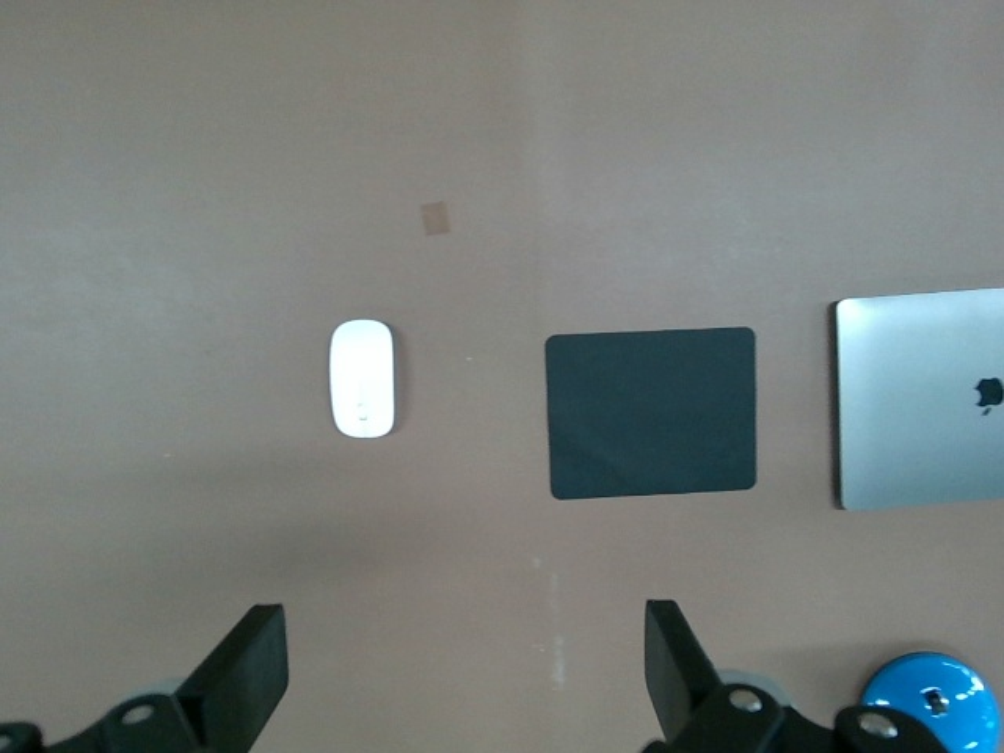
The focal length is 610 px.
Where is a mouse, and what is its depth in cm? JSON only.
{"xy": [361, 341], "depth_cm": 57.9}
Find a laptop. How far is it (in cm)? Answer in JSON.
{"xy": [921, 353], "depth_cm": 59.8}
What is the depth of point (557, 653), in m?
0.619
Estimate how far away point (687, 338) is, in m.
0.595
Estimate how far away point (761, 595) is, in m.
0.620
